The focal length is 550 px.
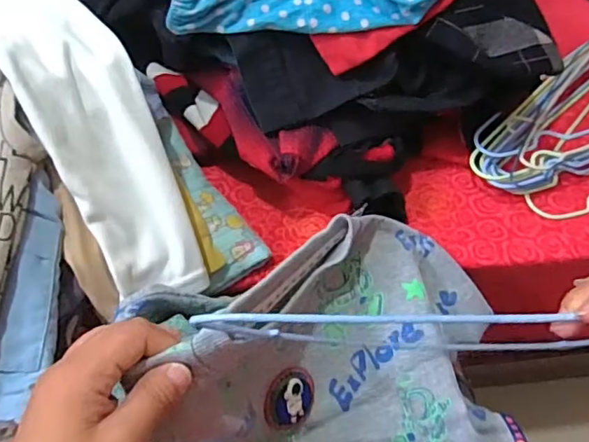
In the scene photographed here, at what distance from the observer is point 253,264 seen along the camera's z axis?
49.4 cm

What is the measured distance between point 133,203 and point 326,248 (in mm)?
155

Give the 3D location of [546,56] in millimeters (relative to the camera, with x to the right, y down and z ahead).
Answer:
(224, -147, 464)

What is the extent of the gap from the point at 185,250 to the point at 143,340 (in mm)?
133

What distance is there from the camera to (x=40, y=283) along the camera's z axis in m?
0.396

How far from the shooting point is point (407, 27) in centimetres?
46.7

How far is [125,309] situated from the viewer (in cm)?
40.8

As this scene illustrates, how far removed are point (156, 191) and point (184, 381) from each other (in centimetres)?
16.4

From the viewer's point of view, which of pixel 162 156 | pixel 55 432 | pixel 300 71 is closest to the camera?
pixel 55 432

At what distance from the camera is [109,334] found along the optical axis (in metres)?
0.308

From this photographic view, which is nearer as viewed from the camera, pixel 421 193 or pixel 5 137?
pixel 5 137

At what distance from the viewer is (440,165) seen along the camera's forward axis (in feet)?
1.856

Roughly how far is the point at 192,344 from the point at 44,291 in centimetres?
14.1

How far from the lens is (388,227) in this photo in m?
0.484

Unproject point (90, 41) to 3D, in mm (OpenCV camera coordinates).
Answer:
(-163, -145, 430)

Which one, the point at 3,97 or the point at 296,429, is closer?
the point at 3,97

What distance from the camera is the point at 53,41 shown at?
41.8 cm

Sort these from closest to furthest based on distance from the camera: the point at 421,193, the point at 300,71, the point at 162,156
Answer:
the point at 162,156 → the point at 300,71 → the point at 421,193

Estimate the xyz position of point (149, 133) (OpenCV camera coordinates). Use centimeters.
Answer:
(-11.4, -7.1, 43.2)

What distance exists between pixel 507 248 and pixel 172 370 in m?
0.337

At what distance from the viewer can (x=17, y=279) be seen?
388 mm

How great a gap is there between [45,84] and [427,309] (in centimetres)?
33.9

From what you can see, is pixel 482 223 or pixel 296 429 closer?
pixel 296 429
